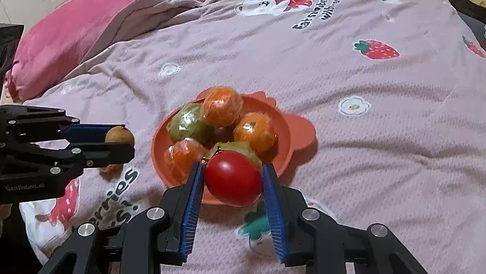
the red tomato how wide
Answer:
1.3in
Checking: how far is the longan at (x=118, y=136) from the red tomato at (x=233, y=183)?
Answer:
4.7in
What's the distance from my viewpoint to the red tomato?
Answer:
4.4in
